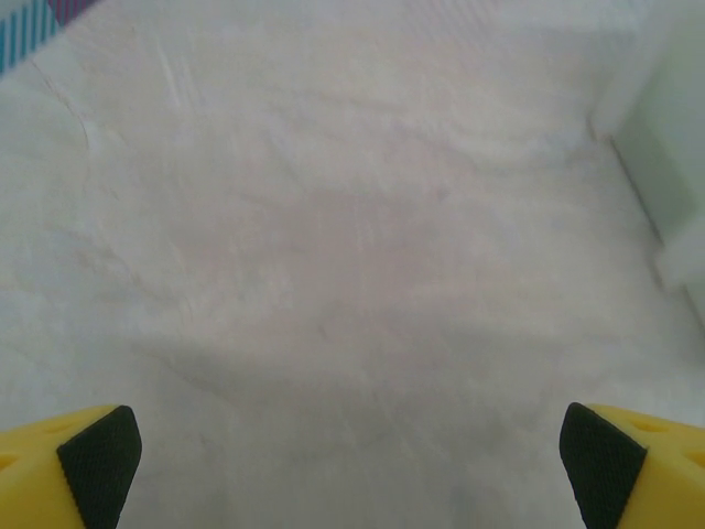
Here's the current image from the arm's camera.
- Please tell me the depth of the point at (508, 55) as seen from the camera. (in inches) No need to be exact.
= 11
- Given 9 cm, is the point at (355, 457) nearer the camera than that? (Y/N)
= N.
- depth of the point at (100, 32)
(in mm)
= 276
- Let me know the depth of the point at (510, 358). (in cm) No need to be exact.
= 15
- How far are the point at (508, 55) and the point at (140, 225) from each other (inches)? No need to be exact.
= 9
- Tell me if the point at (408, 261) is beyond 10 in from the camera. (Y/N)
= N.
